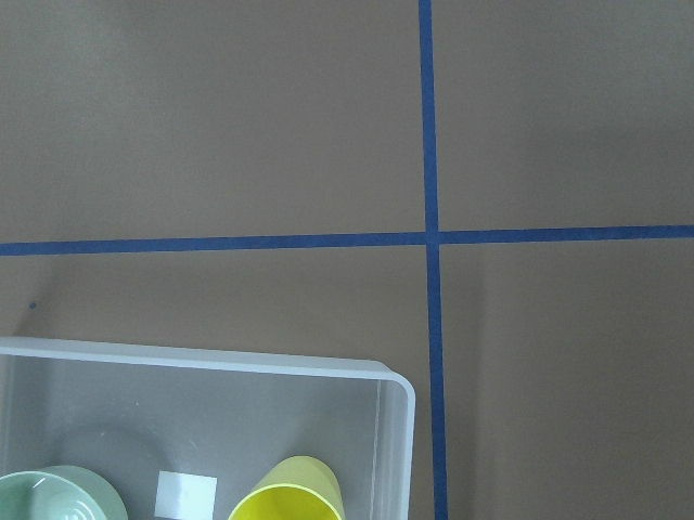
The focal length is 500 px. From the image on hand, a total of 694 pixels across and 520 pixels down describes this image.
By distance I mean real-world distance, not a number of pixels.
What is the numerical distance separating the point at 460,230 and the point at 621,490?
0.753 ft

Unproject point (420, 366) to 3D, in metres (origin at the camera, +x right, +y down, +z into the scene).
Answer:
(0.055, 0.079, 0.385)

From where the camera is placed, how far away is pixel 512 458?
38.0cm

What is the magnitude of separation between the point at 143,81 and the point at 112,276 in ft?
0.52

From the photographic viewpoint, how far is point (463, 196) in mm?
390

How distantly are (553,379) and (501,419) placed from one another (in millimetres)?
50

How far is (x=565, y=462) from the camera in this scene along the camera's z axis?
0.38 metres

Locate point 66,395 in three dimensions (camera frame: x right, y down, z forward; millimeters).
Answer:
(-219, 104, 393)

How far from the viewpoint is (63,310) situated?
15.60 inches

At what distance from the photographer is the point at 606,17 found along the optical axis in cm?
39.2

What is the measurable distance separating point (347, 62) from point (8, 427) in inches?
15.41

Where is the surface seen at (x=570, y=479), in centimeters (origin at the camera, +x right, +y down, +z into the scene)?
(16.8, 16.3, 37.8)

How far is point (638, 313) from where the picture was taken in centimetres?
38.2

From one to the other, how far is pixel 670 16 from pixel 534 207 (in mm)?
185

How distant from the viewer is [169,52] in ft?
1.32

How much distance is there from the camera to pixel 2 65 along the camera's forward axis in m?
0.41

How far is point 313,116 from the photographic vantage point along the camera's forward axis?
39.6 centimetres

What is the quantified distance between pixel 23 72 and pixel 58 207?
11.5 cm
